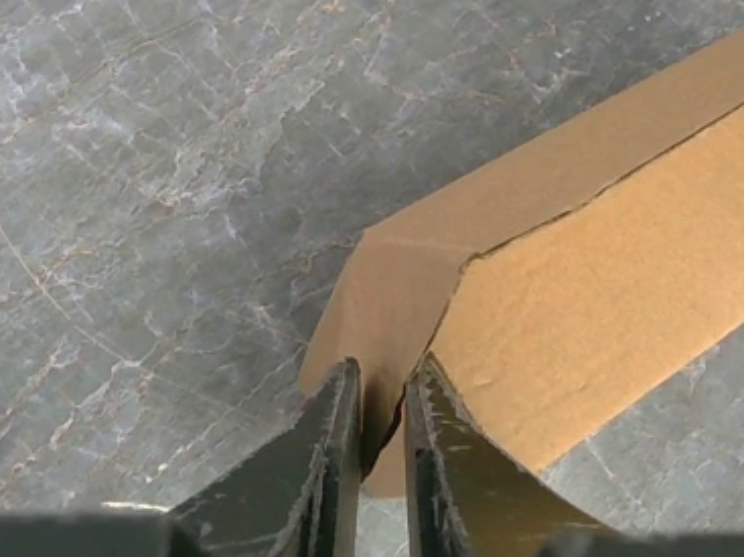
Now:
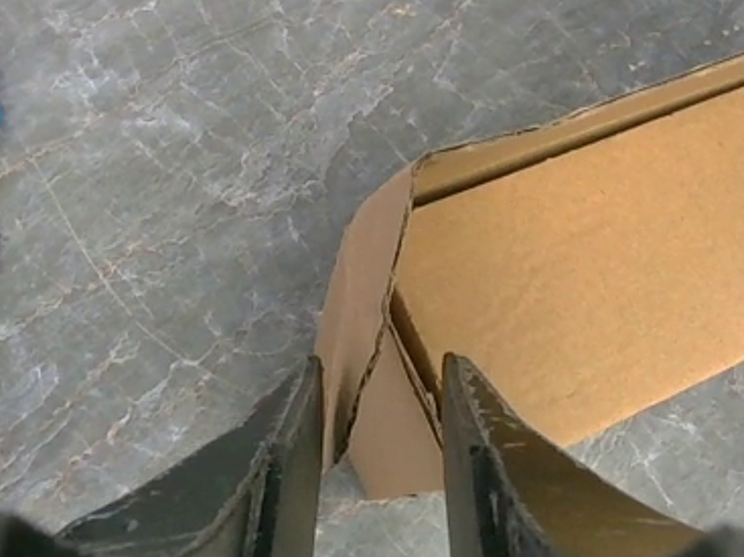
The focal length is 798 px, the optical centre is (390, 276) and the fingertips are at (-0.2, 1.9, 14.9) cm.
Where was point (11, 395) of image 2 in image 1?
out of view
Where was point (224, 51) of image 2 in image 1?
[153, 52]
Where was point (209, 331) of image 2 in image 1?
[150, 331]
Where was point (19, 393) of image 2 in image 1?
out of view
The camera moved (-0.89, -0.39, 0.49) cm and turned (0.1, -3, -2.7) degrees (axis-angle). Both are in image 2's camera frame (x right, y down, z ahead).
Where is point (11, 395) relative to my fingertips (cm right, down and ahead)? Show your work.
Match in image 1: out of view, so can't triangulate
Depth by eye ~ 32.1 cm
Right of the camera ~ -15.4 cm
Down from the camera ~ 4.9 cm
Offset = (right, down, depth) - fingertips = (-15.4, 4.9, 32.1) - (-0.2, 1.9, 14.9) = (-15.2, 3.0, 17.2) cm
Between the fingers? no
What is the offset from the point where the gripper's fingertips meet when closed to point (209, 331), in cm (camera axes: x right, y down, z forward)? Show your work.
Match in image 1: (150, 331)
Lens distortion: small, but there's too little parallax to triangulate reliably
Depth by eye ~ 34.0 cm
Right of the camera = (x - centre x) * depth / focal length = (209 - 390) * 34.0 / 798 = -7.7 cm
Down from the camera = (y - centre y) * depth / focal length = (331 - 276) * 34.0 / 798 = 2.3 cm
Offset = (right, down, depth) - fingertips = (-7.7, 2.3, 34.0) - (-0.2, 1.9, 14.9) = (-7.5, 0.4, 19.1) cm
Between the fingers? no
